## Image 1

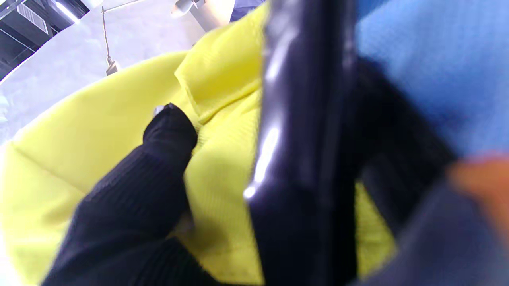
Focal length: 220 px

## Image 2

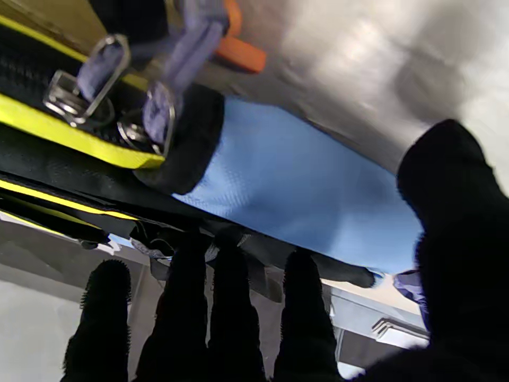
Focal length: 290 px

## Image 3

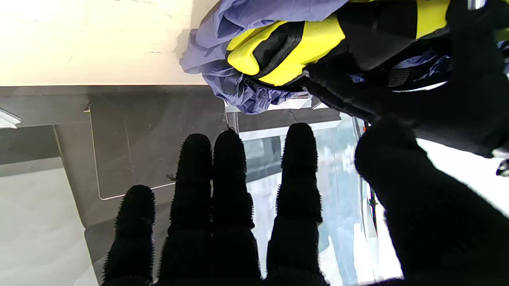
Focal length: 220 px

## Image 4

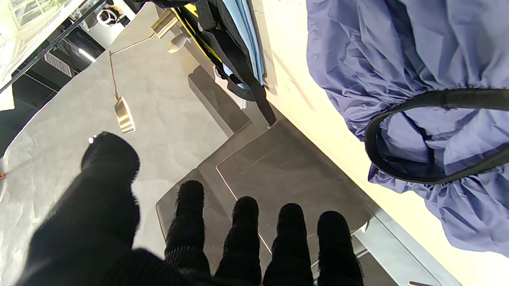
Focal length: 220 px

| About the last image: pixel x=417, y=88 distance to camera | 13.6 centimetres. |
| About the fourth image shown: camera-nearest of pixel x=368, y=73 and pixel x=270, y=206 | Pixel x=368, y=73. |
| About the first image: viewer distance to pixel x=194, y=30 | 69.9 centimetres. |
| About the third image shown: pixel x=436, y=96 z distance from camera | 18.0 centimetres. |
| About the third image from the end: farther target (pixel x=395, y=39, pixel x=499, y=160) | Pixel x=499, y=160. |
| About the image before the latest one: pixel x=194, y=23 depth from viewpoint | 23.7 centimetres. |
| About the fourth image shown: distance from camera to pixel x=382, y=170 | 20.7 centimetres. |
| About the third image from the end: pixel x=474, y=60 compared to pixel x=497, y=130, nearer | Pixel x=474, y=60. |
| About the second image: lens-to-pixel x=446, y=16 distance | 6.7 centimetres. |
